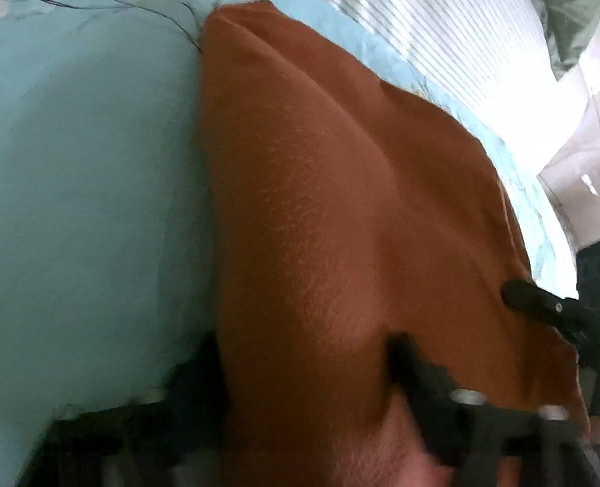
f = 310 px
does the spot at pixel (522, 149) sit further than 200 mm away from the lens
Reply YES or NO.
YES

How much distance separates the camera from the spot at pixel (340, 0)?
251 mm

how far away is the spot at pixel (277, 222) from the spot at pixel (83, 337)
65 mm

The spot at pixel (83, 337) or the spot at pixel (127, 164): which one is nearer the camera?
the spot at pixel (83, 337)

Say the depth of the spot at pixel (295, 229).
84 mm

